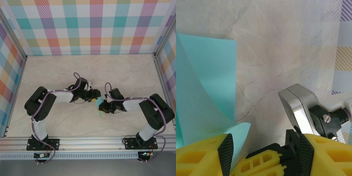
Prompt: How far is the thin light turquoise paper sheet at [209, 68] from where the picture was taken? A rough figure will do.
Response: About 110 mm.

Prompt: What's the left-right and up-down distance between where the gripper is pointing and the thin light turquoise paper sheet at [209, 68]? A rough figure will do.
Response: About 41 mm to the left and 34 mm up.

